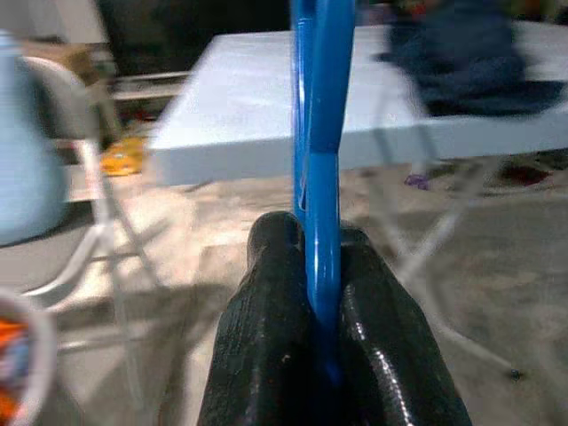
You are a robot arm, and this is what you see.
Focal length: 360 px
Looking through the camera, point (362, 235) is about 77 mm away.
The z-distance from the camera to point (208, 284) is 1207 mm.
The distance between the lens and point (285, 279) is 65 mm.
